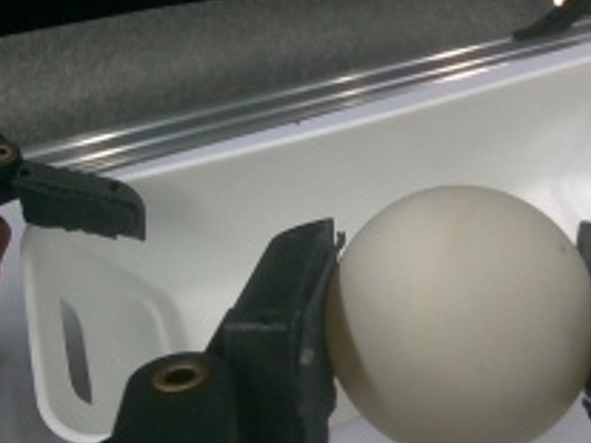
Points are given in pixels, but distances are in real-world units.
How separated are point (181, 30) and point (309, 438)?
1475mm

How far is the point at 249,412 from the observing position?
0.076m

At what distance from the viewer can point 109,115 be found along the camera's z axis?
52.73 inches

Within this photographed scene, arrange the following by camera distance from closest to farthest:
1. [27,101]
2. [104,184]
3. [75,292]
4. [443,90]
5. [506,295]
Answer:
[506,295] → [104,184] → [75,292] → [443,90] → [27,101]

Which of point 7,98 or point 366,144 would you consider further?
point 7,98

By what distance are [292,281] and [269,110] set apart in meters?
1.241

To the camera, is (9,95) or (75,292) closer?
(75,292)

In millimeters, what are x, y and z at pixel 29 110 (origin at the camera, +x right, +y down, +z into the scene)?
(-532, -226, 1367)

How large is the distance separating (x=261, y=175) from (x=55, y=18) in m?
1.153

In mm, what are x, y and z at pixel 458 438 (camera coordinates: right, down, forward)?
(22, 30, 81)

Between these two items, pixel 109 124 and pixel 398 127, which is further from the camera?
pixel 109 124

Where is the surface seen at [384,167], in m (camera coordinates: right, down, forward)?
(0.041, -0.025, 0.284)

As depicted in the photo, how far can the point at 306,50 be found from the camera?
1.396 metres

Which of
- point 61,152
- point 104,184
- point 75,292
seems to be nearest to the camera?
point 104,184

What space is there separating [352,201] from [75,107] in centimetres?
118.2

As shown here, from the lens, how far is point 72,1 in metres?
1.239

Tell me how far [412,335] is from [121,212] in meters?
0.159

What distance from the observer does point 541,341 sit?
0.078 m

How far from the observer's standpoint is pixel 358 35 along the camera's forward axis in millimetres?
1405

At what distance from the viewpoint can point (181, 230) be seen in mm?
278

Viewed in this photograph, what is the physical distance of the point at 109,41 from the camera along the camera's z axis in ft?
4.778

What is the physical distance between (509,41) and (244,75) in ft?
1.925

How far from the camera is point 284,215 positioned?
0.956ft
